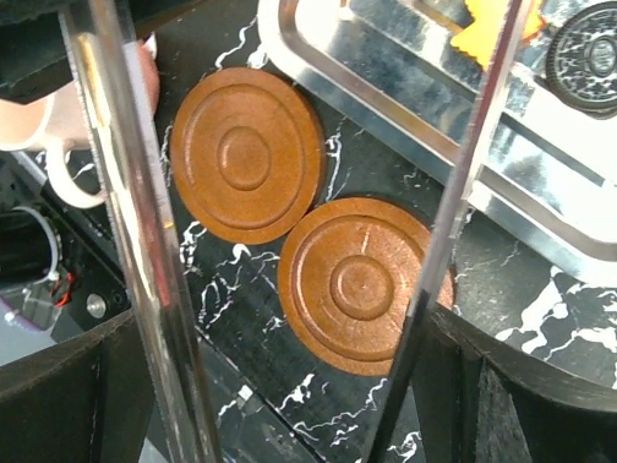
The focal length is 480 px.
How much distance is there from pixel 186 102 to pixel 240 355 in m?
0.18

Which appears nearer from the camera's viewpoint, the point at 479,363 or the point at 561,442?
the point at 561,442

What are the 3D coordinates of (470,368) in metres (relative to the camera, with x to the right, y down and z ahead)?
(0.032, 0.027, 0.093)

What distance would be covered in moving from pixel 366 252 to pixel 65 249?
0.26m

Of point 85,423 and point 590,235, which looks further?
point 590,235

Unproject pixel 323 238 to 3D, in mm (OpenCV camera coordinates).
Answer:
(9, 4, 290)

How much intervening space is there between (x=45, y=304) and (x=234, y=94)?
0.911ft

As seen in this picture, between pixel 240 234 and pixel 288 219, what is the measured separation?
1.45 inches

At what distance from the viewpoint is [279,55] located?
282 millimetres

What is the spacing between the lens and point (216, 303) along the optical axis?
34.6 cm

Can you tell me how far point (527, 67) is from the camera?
9.39 inches

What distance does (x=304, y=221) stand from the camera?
292 mm

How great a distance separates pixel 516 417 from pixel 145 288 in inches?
2.52

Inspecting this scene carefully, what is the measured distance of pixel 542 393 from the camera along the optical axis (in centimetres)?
7.1

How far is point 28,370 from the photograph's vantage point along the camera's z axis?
8.5 centimetres

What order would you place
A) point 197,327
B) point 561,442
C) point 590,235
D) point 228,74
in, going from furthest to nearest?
point 197,327, point 228,74, point 590,235, point 561,442

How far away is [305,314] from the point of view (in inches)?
11.93

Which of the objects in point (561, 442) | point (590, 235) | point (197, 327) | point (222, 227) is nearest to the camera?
point (561, 442)

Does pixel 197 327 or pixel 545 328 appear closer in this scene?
pixel 545 328

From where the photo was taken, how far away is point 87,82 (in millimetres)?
80

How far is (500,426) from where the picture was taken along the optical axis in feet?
0.26

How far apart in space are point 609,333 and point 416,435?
12.7 centimetres

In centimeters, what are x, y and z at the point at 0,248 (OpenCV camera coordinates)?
(-22.2, 1.2, 34.6)
